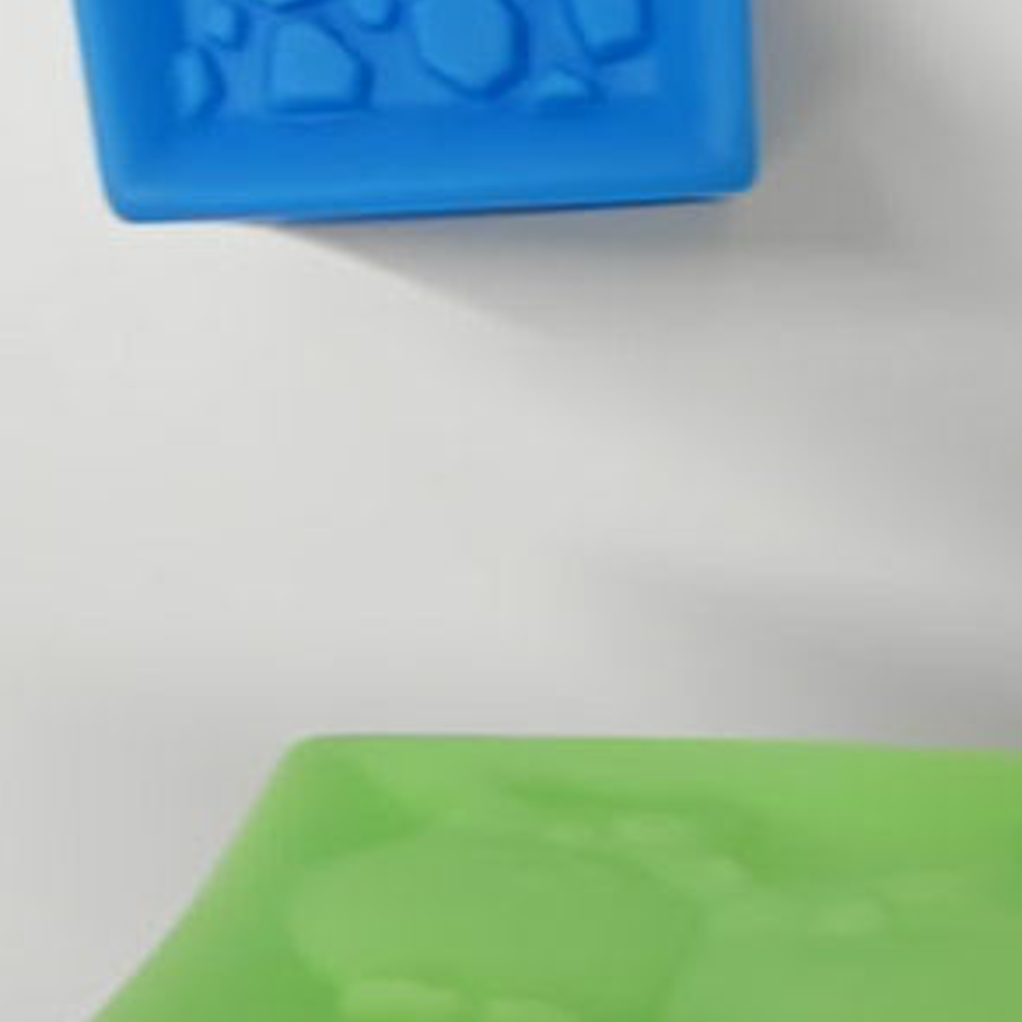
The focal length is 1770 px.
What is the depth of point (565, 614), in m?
0.209
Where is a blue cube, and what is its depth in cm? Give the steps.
Position in the image: (295, 68)
Endpoints: (89, 66), (750, 66)
Size in pixels = 750 - 89 = 661 px
Actual size ≈ 5.3 cm
Distance = focal length × actual size / size in pixels = 1770 × 5.3 / 661 = 14.2 cm
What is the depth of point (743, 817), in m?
0.100
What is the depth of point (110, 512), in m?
0.205
